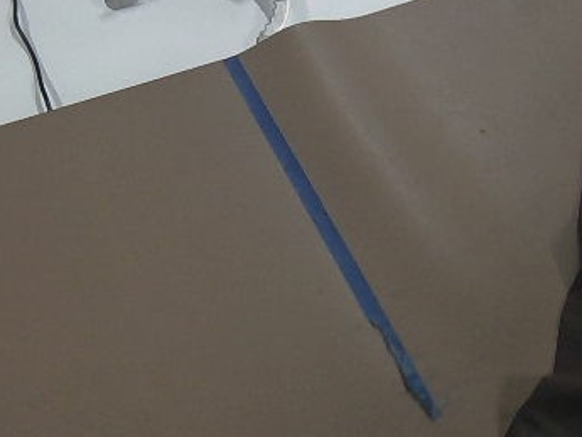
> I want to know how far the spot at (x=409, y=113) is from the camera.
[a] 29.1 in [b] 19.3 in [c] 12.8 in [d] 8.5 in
b
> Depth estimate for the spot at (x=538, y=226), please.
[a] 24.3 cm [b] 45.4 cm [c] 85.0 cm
b
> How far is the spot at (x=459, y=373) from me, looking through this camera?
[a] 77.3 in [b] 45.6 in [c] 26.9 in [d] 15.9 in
d
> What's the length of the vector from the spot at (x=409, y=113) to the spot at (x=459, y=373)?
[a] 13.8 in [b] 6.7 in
b
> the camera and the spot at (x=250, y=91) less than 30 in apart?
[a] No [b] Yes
b
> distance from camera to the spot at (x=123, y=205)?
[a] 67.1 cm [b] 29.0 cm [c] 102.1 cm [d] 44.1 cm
d
